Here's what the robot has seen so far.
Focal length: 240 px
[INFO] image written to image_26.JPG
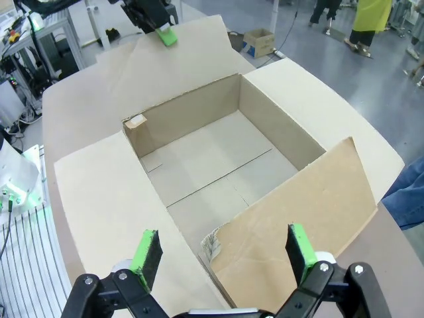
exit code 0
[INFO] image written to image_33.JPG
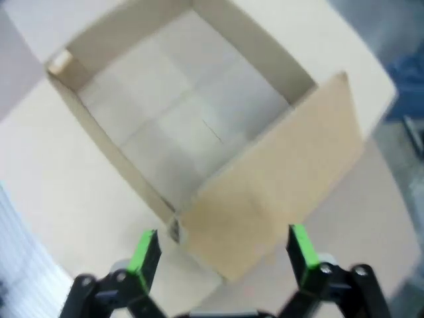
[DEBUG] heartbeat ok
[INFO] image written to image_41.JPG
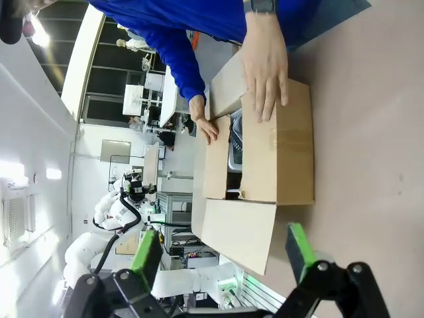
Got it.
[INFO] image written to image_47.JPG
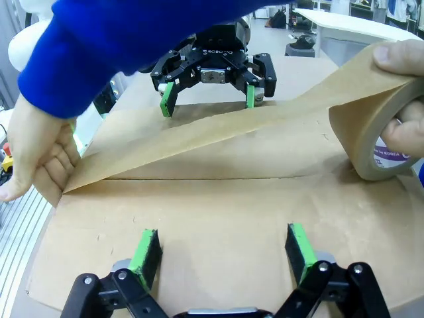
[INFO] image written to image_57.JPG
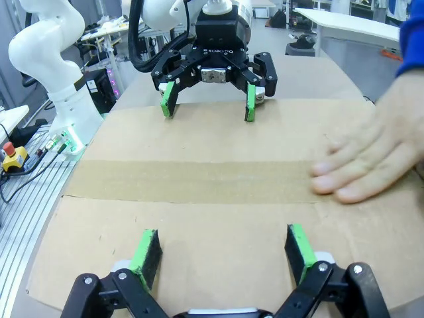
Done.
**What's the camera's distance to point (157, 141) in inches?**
9.6

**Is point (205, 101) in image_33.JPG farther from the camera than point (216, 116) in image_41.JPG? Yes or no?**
No.

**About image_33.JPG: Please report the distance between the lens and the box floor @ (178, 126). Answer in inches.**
13.9

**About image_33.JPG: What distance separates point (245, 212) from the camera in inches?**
8.8

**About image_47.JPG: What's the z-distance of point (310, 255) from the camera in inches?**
4.1

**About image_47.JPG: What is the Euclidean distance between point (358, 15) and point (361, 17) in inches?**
3.1

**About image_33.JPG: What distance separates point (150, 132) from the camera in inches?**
13.7

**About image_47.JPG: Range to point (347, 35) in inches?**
39.2

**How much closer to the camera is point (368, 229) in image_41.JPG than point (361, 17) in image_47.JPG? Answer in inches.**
132.5

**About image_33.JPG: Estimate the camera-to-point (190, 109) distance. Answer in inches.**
14.0

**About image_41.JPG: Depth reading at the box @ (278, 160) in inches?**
16.3

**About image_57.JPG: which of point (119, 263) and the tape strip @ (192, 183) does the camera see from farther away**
tape strip @ (192, 183)

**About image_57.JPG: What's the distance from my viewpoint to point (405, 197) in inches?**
5.8

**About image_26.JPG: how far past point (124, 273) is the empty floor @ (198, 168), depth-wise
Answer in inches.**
13.6

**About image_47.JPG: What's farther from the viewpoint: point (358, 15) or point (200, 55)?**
point (358, 15)

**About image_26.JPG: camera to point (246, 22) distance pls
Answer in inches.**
99.6

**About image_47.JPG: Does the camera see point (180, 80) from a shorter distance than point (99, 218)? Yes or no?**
No.

